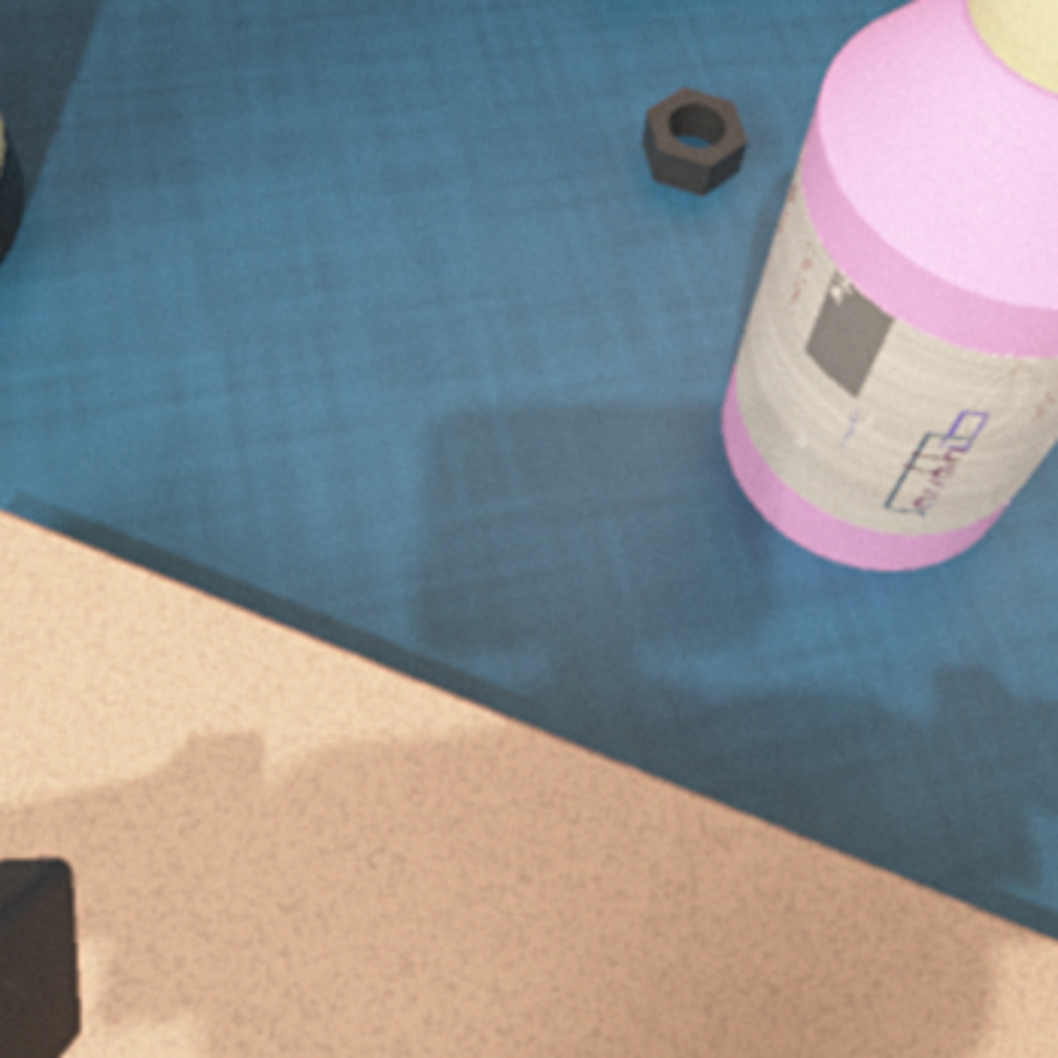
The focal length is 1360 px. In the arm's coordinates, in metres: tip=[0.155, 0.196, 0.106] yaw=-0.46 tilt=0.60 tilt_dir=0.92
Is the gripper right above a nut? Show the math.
Nut: pixel (701, 125)
Where the gripper would land if it went straight down: (594, 1022)
Offset right in the picture ≈ 0.026 m
Offset up in the picture ≈ 0.179 m
Picture right, in the arm's axes = (cos(yaw), sin(yaw)) = (cos(-0.46), sin(-0.46)) = (0.896, -0.444)
Picture up, in the arm's axes = (-sin(yaw), cos(yaw)) = (0.444, 0.896)
Move = offset right · picture right + offset up · picture up = 0.026 · (0.896, -0.444) + 0.179 · (0.444, 0.896) = (0.103, 0.149) m
Target = tip + move = (0.155, 0.196) + (0.103, 0.149) = (0.258, 0.345) m
Length of the move = √(0.103² + 0.149²) = 0.181 m
Lined up (within 0.02 m)? 0.181 ≥ 0.02, so no
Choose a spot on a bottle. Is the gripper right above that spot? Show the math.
Bottle: pixel (983, 216)
Where the gripper would land if it went straight down: (594, 1022)
Offset right in the picture ≈ 0.045 m
Offset up in the picture ≈ 0.086 m
Picture right, in the arm's axes = (cos(yaw), sin(yaw)) = (cos(-0.46), sin(-0.46)) = (0.896, -0.444)
Picture up, in the arm's axes = (-sin(yaw), cos(yaw)) = (0.444, 0.896)
Move = offset right · picture right + offset up · picture up = 0.045 · (0.896, -0.444) + 0.086 · (0.444, 0.896) = (0.079, 0.057) m
Target = tip + move = (0.155, 0.196) + (0.079, 0.057) = (0.234, 0.253) m
Length of the move = √(0.079² + 0.057²) = 0.097 m
Lined up (within 0.02 m)? 0.097 ≥ 0.02, so no
